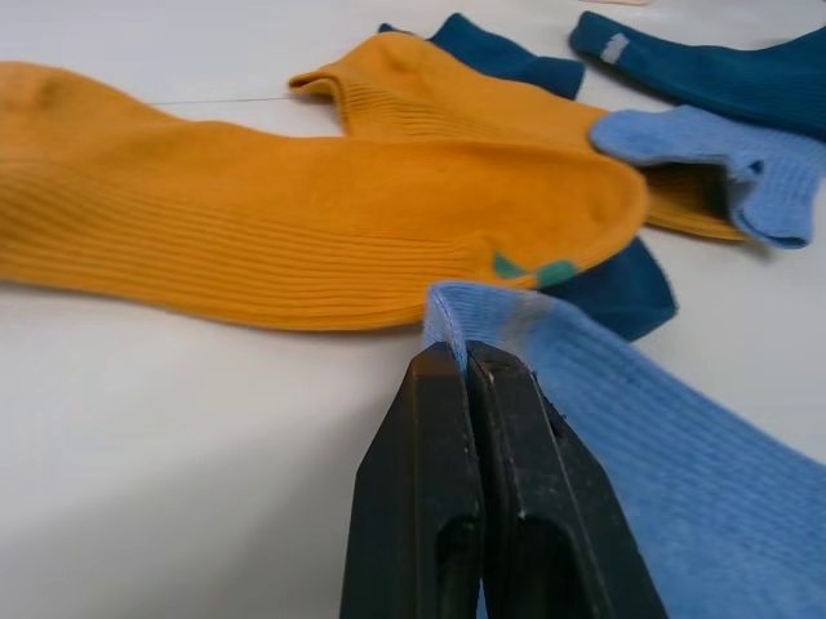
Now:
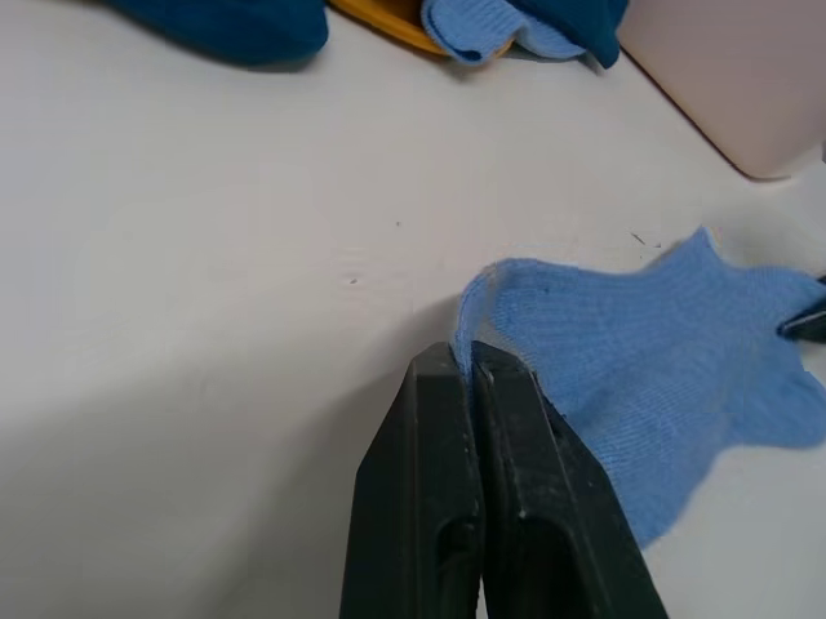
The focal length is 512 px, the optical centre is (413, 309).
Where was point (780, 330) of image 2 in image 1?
out of view
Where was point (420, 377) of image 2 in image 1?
on the gripper
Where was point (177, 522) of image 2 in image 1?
out of view
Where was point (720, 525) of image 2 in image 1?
out of view
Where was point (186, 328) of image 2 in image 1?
out of view
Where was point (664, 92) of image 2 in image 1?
out of view
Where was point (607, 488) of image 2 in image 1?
on the gripper
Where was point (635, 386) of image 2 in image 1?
out of view
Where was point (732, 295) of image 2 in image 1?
out of view
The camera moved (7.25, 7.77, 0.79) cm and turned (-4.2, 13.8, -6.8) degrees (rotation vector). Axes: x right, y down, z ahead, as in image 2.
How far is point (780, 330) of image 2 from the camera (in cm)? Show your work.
In image 1: out of view, so can't triangulate
Depth ~ 21.8 cm
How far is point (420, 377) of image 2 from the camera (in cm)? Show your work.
In image 1: it moves with the camera, so can't triangulate
Depth ~ 7.8 cm
